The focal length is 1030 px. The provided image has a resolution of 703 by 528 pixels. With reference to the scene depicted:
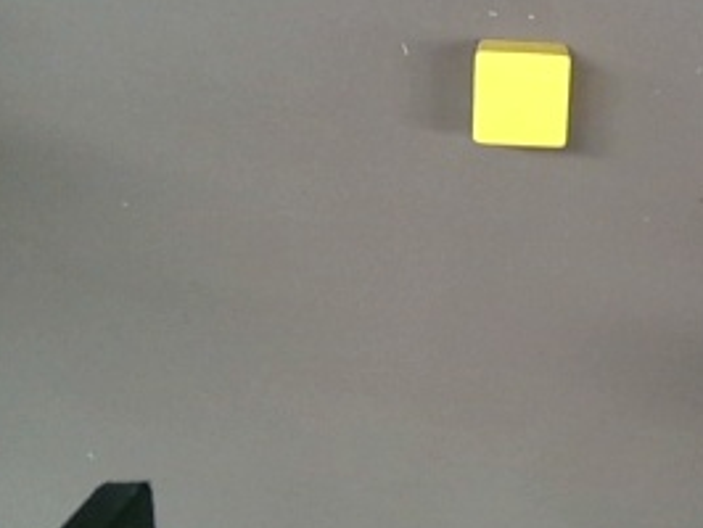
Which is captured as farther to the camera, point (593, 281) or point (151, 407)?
point (151, 407)

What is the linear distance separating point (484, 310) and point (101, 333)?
23.6cm

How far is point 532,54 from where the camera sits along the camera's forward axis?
1.692ft

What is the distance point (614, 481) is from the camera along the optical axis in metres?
0.638

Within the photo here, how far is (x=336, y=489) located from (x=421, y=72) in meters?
0.273

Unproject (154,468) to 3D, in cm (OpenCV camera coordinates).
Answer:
(-12.0, 12.7, 69.5)

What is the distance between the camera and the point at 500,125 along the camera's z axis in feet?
1.733

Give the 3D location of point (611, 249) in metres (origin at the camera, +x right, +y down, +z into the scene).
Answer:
(0.152, -0.008, 0.589)

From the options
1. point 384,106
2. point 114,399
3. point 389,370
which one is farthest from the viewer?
point 114,399

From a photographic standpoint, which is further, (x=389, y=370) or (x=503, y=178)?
(x=389, y=370)

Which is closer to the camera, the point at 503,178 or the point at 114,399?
the point at 503,178

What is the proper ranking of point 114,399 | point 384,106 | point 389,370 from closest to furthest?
1. point 384,106
2. point 389,370
3. point 114,399

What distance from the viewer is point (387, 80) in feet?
1.907

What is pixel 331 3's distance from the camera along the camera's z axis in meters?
0.572

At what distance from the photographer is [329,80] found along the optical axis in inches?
23.14

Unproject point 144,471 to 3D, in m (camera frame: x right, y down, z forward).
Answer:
(-0.127, 0.129, 0.697)

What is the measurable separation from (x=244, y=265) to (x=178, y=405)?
0.104 meters

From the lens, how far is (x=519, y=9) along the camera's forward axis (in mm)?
553

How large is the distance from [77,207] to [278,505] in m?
0.225

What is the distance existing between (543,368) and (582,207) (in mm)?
105

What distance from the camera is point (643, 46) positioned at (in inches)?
21.48

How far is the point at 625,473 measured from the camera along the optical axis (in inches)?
24.99

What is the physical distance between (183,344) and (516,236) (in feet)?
0.708
